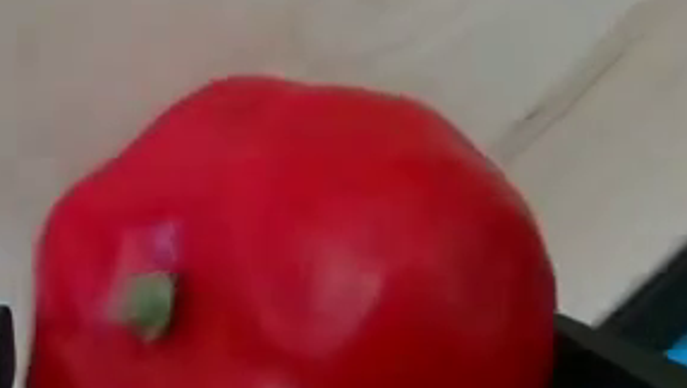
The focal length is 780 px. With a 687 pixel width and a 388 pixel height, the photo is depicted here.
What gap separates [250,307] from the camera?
7.2cm

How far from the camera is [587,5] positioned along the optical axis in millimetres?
142

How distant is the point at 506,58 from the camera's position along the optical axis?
14.0cm

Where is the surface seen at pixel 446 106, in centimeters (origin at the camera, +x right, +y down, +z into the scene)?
(1.7, -1.5, 13.9)

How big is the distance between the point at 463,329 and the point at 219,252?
2.4 centimetres

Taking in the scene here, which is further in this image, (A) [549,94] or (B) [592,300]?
(B) [592,300]

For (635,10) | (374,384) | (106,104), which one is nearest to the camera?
(374,384)

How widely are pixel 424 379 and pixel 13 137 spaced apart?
0.249ft

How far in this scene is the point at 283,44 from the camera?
0.125 m

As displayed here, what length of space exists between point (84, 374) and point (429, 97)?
8.1 cm

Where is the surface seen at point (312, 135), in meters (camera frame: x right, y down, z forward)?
(-0.003, -0.006, 0.079)

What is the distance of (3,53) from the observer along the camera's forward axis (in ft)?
0.359

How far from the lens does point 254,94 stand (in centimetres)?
8.7

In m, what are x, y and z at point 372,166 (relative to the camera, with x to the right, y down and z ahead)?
(0.002, -0.003, 0.077)

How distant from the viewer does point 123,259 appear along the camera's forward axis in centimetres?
7.9

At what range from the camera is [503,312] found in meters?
0.080

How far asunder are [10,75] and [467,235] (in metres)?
0.074

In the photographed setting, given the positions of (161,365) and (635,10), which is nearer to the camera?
(161,365)

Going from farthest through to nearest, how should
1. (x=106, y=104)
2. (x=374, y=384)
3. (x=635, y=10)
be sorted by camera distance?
(x=635, y=10), (x=106, y=104), (x=374, y=384)

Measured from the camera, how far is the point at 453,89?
0.139 m

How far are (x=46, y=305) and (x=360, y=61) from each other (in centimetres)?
6.8

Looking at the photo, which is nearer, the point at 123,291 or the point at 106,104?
the point at 123,291
